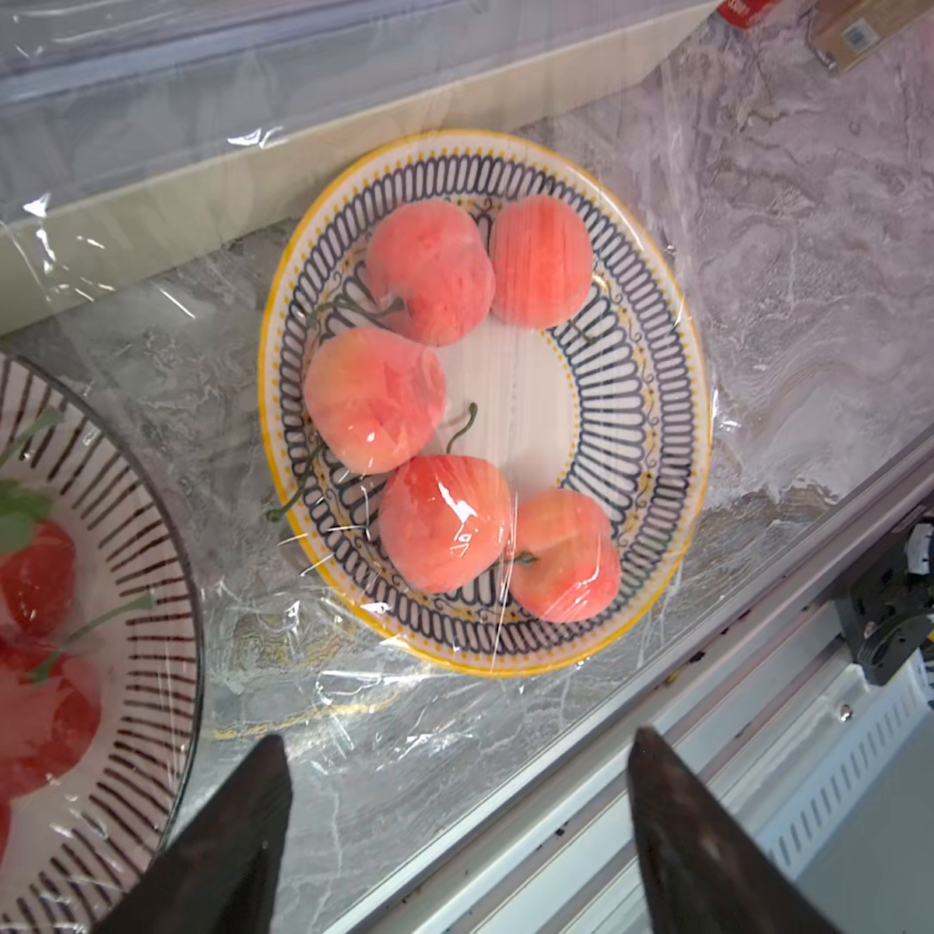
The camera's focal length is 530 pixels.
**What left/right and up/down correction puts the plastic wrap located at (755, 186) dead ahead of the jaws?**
Right: 7.6in, up: 3.2in

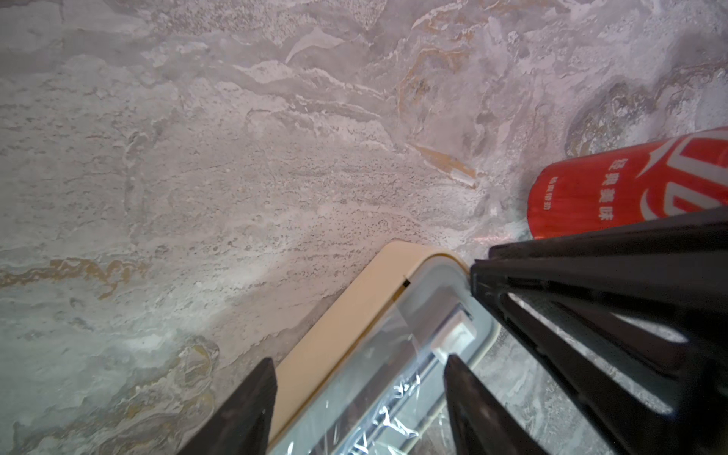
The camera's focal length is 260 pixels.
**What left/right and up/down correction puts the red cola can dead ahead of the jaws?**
Right: 5.3in, up: 2.1in

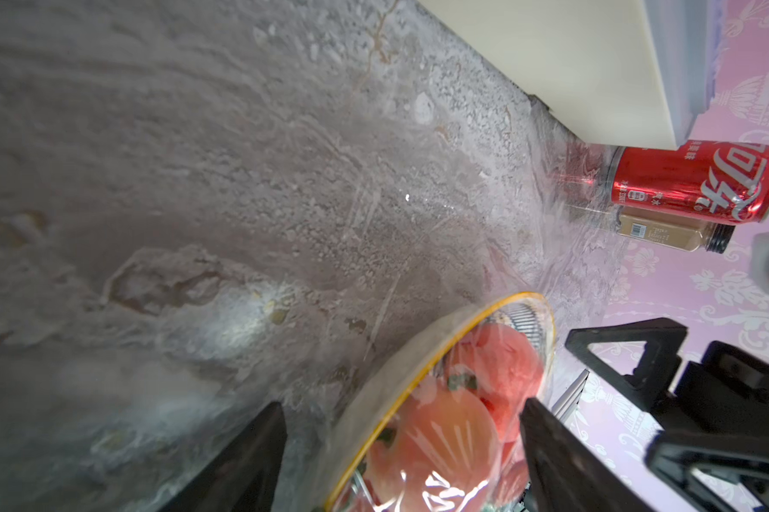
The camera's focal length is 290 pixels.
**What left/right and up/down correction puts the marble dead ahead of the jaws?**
Left: 1.4in, up: 2.7in

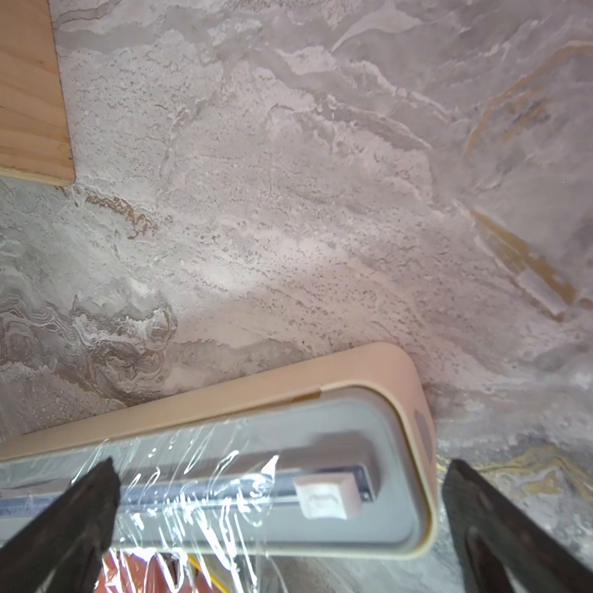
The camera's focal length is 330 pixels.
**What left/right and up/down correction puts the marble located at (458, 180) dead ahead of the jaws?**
Right: 3.0in, up: 2.5in

